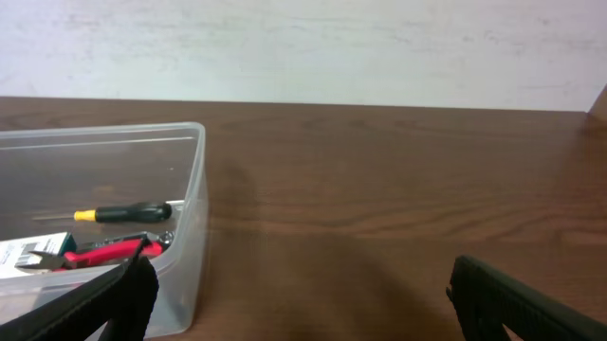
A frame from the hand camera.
Query: Relative to the gripper, how far over to the left or right is the screwdriver?
Result: 6.6 inches left
Query: gripper pushed 3 inches where it points... still short of the screwdriver? Yes or no?
Result: yes
Query: Forward gap along the approach axis between gripper tips and the container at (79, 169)?
Result: about 8.6 inches
Query: What lateral offset do the fingertips have to make up to be aligned with the container?
Result: 9.2 inches left
